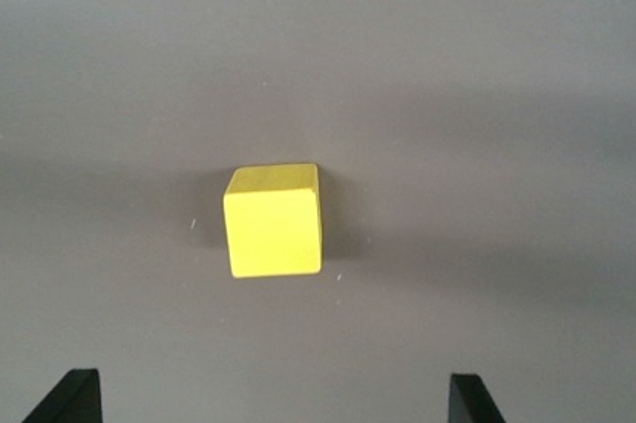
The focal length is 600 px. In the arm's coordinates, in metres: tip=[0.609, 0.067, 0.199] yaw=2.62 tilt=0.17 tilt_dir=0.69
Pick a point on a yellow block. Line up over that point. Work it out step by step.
Yellow block: at (270, 200)
Going straight down, the gripper lands at: (313, 205)
Offset right in the picture ≈ -0.023 m
Offset up in the picture ≈ 0.003 m
Picture right, in the arm's axes = (cos(yaw), sin(yaw)) = (cos(2.62), sin(2.62)) = (-0.867, 0.498)
Picture up, in the arm's axes = (-sin(yaw), cos(yaw)) = (-0.498, -0.867)
Move = offset right × picture right + offset up × picture up = -0.023 × (-0.867, 0.498) + 0.003 × (-0.498, -0.867) = (0.018, -0.014) m
Target = tip + move = (0.609, 0.067) + (0.018, -0.014) = (0.627, 0.053) m
Distance to move = √(0.018² + (-0.014)²) = 0.023 m
Lined up already (within 0.02 m)? 0.023 ≥ 0.02, so no
